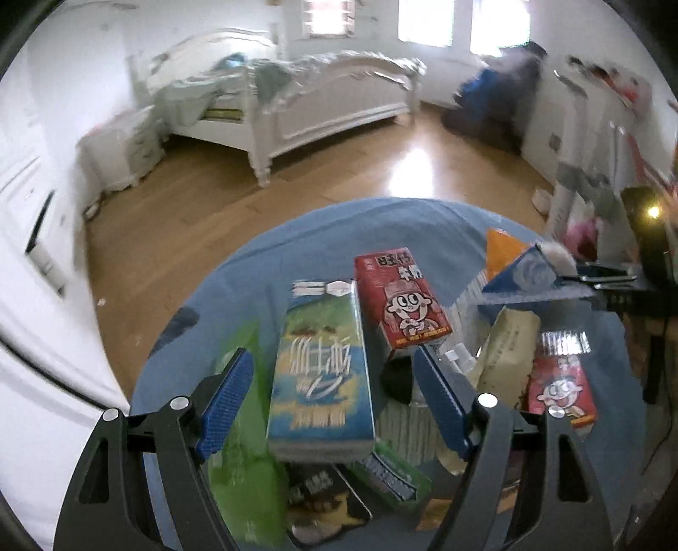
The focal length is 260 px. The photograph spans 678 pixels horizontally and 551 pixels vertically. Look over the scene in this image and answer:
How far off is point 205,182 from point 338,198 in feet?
3.070

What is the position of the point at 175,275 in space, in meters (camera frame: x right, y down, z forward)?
(-0.698, -0.034, 1.005)

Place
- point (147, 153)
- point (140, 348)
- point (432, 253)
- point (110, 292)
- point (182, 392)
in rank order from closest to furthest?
1. point (182, 392)
2. point (432, 253)
3. point (140, 348)
4. point (110, 292)
5. point (147, 153)

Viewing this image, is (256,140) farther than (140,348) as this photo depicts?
Yes

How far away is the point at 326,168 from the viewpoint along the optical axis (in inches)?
59.14

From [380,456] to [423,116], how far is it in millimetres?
3206

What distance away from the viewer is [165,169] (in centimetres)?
174.8

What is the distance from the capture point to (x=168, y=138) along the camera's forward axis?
1.946m

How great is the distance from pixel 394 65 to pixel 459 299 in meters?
2.257

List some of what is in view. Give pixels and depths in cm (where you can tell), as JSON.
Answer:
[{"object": "blue-green drink carton", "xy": [321, 372]}, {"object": "blue cloth", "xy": [253, 271], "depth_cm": 23.6}, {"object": "green packet", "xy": [246, 463]}, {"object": "red milk carton", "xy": [399, 297], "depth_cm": 18.3}]

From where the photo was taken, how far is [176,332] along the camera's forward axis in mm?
196

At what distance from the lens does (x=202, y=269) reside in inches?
40.07

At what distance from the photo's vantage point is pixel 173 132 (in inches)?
72.98

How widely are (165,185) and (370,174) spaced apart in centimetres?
147.7

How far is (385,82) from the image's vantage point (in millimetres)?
1626

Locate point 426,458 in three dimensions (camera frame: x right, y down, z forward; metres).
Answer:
(0.064, 0.122, 0.144)

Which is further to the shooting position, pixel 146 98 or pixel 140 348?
pixel 146 98

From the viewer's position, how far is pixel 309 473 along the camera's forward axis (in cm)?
13.4
